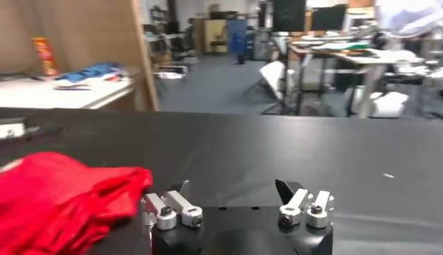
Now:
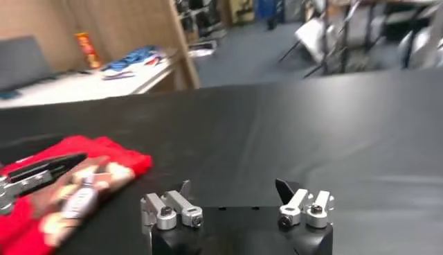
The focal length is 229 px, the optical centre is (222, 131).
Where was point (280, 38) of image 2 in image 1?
[247, 73]
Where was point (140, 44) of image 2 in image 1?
[105, 59]
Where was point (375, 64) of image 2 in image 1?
[325, 109]
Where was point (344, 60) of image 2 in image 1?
[299, 101]
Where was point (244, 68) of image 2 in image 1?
[210, 96]
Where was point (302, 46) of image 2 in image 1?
[265, 83]
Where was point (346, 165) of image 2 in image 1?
[262, 197]
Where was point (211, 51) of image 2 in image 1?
[181, 75]
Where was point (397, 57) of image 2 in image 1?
[342, 105]
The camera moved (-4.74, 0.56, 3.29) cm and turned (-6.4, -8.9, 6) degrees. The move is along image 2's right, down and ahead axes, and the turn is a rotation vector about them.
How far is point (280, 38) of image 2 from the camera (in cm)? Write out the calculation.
Match in image 1: (247, 73)
Lens distortion: small
Corrected for the turn = (247, 73) rotated by (6.4, 8.9, -6) degrees = (277, 38)
Disparity in x = 277 - 280 = -3 px, too small to triangulate
Depth by eye ≈ 449.1 cm
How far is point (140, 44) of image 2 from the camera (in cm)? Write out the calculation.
Match in image 1: (105, 59)
Lens distortion: small
Corrected for the turn = (105, 59) rotated by (6.4, 8.9, -6) degrees = (136, 46)
Disparity in x = 136 - 140 = -4 px, too small to triangulate
Depth by eye ≈ 149.2 cm
